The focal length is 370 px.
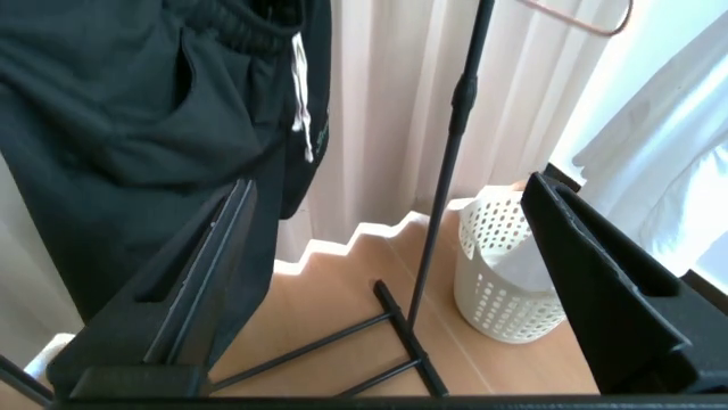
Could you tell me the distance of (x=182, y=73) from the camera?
307 millimetres

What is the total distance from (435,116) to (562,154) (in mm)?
778

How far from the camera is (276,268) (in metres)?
1.311

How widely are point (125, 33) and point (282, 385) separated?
3.303ft

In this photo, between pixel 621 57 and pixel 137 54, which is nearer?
pixel 137 54

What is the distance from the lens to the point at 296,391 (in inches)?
40.62

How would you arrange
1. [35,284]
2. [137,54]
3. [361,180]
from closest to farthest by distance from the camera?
1. [137,54]
2. [35,284]
3. [361,180]

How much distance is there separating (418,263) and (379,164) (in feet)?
1.307

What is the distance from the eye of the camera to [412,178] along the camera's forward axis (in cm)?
131.7

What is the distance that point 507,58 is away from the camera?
1109mm

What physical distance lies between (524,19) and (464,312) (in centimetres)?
87.4

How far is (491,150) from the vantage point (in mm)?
1404

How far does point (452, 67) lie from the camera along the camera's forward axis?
3.453 feet

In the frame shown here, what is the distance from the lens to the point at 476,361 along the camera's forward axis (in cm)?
111.6

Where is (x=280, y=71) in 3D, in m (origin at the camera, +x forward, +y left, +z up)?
(0.403, 0.086, 0.146)

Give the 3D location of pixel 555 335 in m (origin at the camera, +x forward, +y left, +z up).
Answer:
(1.178, -0.620, -0.411)

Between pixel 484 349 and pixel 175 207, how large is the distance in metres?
1.068

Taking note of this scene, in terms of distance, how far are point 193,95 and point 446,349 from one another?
106.9 centimetres

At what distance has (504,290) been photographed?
92.8 cm

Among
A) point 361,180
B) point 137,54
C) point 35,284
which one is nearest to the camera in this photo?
point 137,54

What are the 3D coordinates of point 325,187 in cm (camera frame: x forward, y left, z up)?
(116.0, 10.7, 5.8)

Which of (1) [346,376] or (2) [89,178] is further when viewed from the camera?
(1) [346,376]

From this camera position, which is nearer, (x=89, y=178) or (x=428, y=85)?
(x=89, y=178)
